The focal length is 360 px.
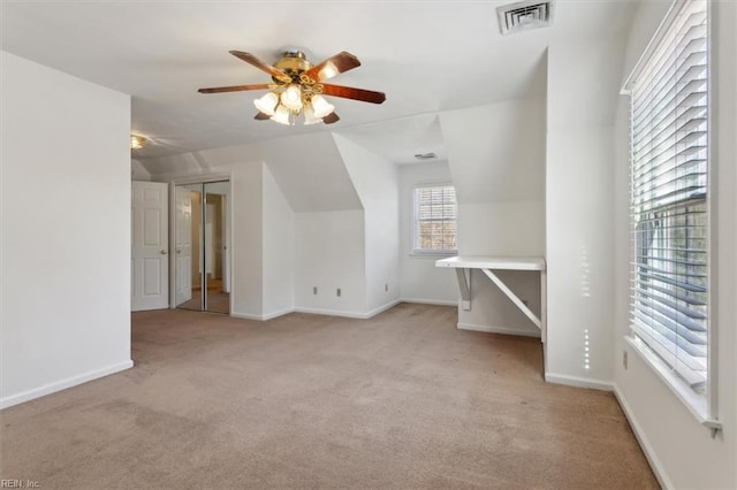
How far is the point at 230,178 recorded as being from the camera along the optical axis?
5.18m

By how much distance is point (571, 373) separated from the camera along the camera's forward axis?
2.69 meters

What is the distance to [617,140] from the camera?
244 cm

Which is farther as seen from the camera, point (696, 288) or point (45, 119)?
point (45, 119)

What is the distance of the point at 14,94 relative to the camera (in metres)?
2.43

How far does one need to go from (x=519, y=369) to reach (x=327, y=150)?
3163mm

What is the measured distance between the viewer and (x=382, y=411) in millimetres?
2314

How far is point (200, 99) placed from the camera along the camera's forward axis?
324 centimetres

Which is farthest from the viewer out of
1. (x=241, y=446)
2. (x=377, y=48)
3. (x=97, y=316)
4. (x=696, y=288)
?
(x=97, y=316)

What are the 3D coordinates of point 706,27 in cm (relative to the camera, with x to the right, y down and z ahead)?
(118, -76, 125)

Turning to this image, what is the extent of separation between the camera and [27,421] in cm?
219

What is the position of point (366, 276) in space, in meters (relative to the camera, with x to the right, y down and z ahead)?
(-0.02, 0.44, 5.00)

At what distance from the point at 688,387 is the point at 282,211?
4751mm

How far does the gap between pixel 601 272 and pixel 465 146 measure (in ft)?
5.96

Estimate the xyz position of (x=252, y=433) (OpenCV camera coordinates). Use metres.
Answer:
(-0.66, 1.08, 2.05)

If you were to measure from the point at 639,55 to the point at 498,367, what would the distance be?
2.40 metres

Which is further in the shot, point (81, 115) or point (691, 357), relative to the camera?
point (81, 115)

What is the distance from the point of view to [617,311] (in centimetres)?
248

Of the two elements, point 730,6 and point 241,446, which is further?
point 241,446

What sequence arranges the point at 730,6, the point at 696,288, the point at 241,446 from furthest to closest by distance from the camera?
the point at 241,446 > the point at 696,288 > the point at 730,6

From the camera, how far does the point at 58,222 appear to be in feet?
8.68

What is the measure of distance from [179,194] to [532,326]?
218 inches

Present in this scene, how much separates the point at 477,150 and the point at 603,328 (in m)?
2.05
